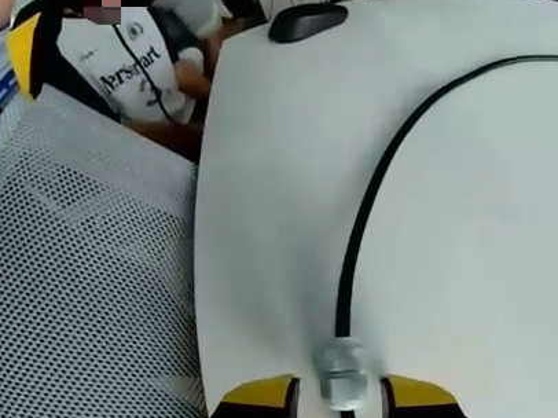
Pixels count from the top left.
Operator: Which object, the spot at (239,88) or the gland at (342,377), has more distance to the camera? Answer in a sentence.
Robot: Comparing how far the spot at (239,88) and the gland at (342,377) are from the camera, the farther is the spot at (239,88).
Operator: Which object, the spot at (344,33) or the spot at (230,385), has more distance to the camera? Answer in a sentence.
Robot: Comparing how far the spot at (344,33) and the spot at (230,385) are from the camera, the farther is the spot at (344,33).
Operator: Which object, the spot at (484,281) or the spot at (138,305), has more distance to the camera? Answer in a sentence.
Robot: Comparing how far the spot at (484,281) and the spot at (138,305) are from the camera, the farther is the spot at (138,305).
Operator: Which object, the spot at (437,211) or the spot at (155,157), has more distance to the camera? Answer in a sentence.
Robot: Comparing how far the spot at (437,211) and the spot at (155,157) are from the camera, the farther is the spot at (155,157).
